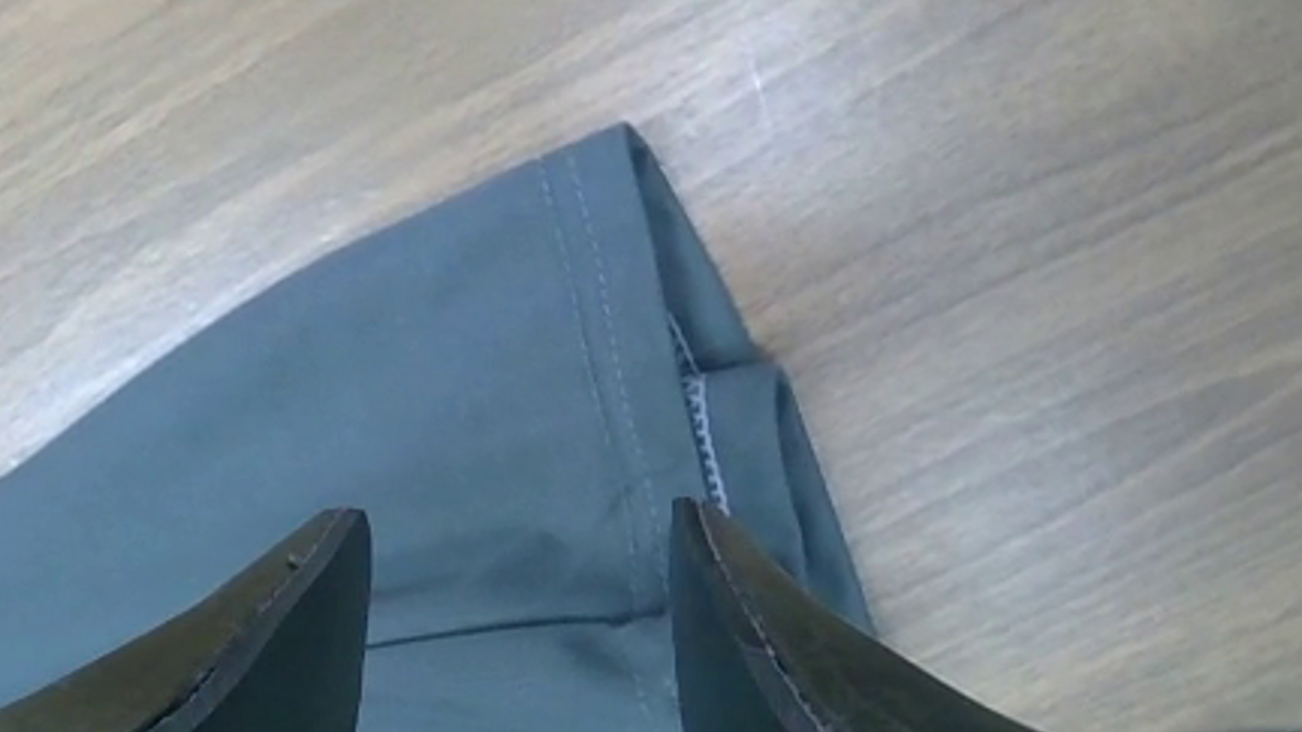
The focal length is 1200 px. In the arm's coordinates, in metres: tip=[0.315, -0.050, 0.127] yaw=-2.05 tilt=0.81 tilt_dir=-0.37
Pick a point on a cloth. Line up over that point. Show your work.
Cloth: pixel (522, 369)
Spot straight below the gripper: (594, 438)
Offset right in the picture ≈ -0.014 m
Offset up in the picture ≈ 0.014 m
Picture right, in the arm's axes = (cos(yaw), sin(yaw)) = (cos(-2.05), sin(-2.05)) = (-0.461, -0.887)
Picture up, in the arm's axes = (-sin(yaw), cos(yaw)) = (0.887, -0.461)
Move = offset right × picture right + offset up × picture up = -0.014 × (-0.461, -0.887) + 0.014 × (0.887, -0.461) = (0.019, 0.006) m
Target = tip + move = (0.315, -0.050) + (0.019, 0.006) = (0.334, -0.044) m
Length of the move = √(0.019² + 0.006²) = 0.01992 m
Already lined up (within 0.02 m)? 0.01992 < 0.02, so yes
